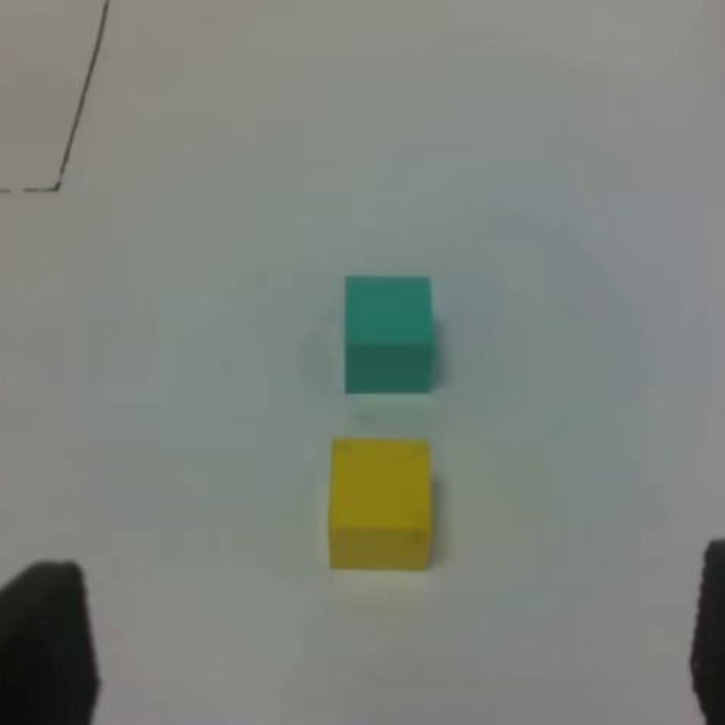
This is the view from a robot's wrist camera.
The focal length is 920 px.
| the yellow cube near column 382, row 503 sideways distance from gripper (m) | right by 0.015 |
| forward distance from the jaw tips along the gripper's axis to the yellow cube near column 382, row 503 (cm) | 21.1 |
